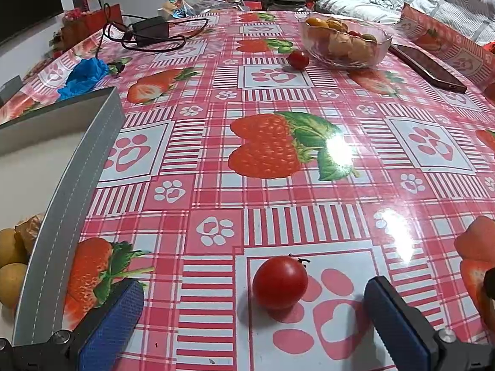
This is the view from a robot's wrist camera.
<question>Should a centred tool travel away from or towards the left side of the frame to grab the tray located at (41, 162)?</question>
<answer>Towards.</answer>
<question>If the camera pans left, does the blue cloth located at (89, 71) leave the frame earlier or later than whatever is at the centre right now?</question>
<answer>Later.</answer>
